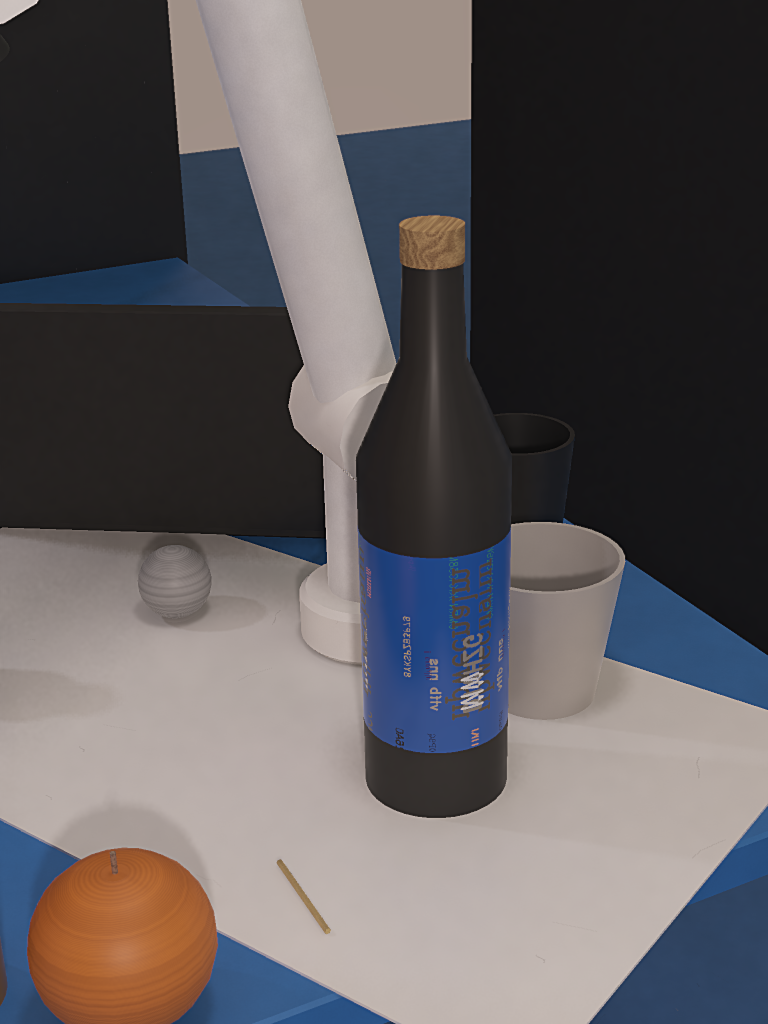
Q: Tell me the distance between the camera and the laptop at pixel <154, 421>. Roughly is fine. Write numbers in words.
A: Forty inches
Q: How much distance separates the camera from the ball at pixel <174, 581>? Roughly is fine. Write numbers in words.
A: Thirty-seven inches
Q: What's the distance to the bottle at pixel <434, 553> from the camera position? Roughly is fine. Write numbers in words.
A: Twenty-eight inches
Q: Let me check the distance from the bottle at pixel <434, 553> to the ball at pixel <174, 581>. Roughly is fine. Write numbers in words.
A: Eleven inches
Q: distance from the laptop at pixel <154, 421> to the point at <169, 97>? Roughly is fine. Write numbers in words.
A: Thirty-one inches
